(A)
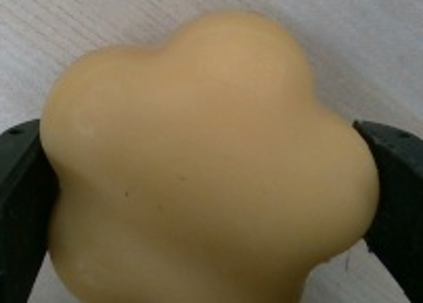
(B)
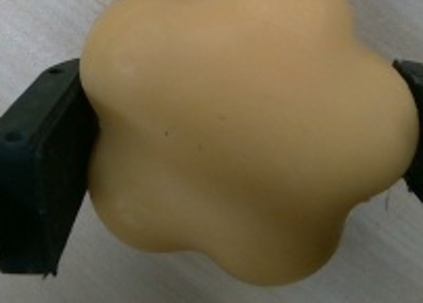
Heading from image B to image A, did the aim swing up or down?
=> up
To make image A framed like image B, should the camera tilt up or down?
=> down
